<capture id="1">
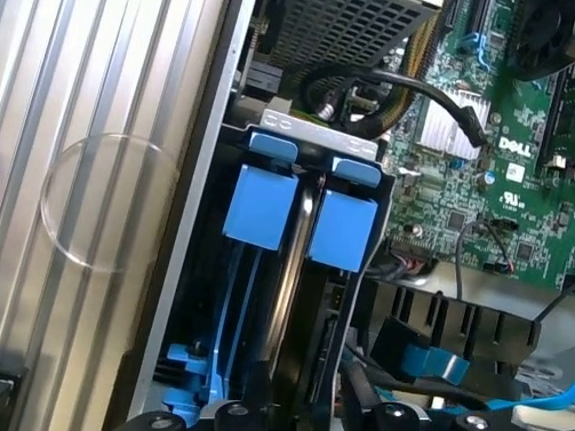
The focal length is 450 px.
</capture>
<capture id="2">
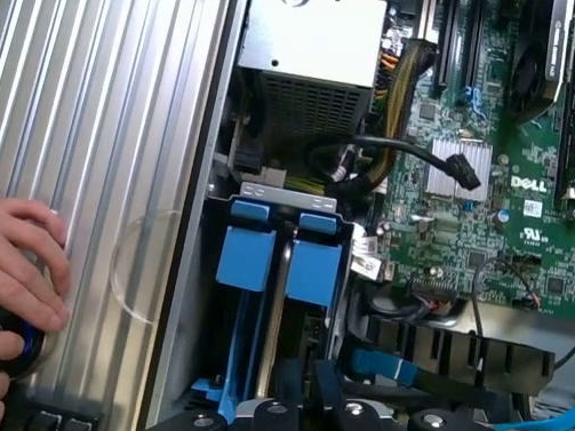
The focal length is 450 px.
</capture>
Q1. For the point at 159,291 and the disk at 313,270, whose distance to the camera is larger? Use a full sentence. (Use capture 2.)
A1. Comparing the point at 159,291 with the disk at 313,270, the object at greater depth is the point at 159,291.

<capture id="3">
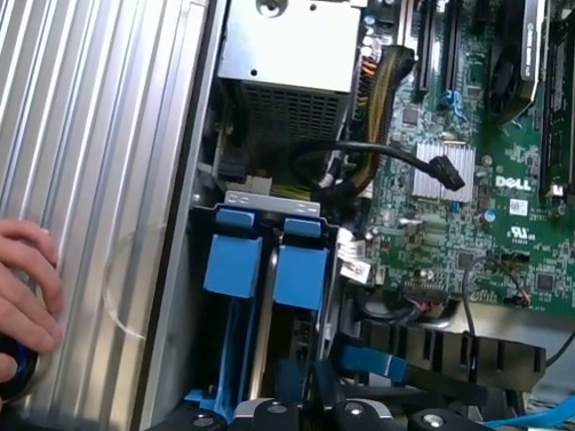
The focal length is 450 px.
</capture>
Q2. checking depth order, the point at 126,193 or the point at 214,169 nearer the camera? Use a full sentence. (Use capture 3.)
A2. Comparing the point at 126,193 and the point at 214,169, the smaller distance from the camera belongs to the point at 214,169.

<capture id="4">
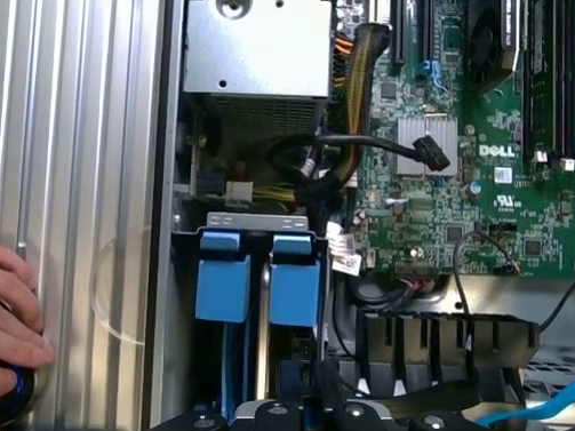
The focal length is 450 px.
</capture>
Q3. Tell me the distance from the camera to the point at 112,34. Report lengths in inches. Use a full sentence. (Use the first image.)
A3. Measured from the camera, the point at 112,34 is 11.9 in away.

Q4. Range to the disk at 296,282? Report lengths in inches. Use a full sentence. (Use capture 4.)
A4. The disk at 296,282 sits 7.9 in from the camera.

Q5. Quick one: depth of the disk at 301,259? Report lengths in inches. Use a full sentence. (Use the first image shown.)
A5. The estimated depth of the disk at 301,259 from the camera is 6.7 in.

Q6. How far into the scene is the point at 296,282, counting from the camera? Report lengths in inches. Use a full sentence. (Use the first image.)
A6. The z-distance from the camera to the point at 296,282 is 6.7 in.

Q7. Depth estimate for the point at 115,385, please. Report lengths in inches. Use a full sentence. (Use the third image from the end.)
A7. The point at 115,385 appears at a camera distance of 14.0 in.

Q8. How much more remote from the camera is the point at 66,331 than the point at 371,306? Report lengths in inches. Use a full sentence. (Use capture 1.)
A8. From the camera, the point at 66,331 is more distant than the point at 371,306 by 2.4 in.

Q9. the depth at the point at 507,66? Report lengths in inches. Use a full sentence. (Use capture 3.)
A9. From the lens, the point at 507,66 is about 12.4 in away.

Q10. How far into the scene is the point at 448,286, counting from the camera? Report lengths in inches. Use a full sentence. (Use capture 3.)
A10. The point at 448,286 is at a depth of 13.4 in.

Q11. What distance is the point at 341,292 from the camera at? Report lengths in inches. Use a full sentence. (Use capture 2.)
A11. From where the picture was taken, the point at 341,292 is about 8.1 in away.

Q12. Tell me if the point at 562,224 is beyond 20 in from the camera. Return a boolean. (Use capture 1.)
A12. False

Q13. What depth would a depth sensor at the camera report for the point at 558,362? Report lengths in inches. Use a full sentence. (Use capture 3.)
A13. The range from the camera to the point at 558,362 is 13.7 in.

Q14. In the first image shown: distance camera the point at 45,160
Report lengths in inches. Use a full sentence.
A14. Along the camera's viewing axis, the point at 45,160 is 11.7 in out.

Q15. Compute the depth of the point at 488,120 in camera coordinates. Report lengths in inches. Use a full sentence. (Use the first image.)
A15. The distance between the lens and the point at 488,120 is 12.9 in.

